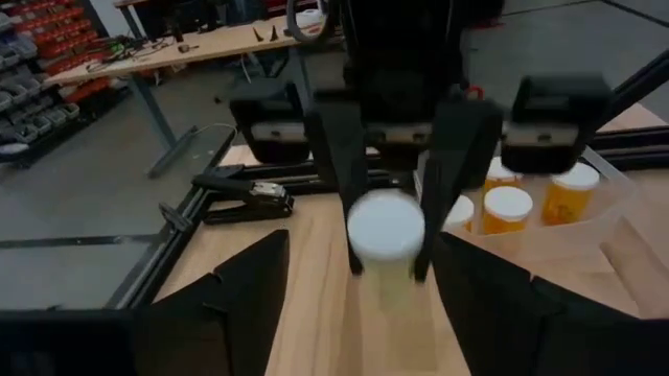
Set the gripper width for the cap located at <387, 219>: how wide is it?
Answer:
Probably around 1.0 inches.
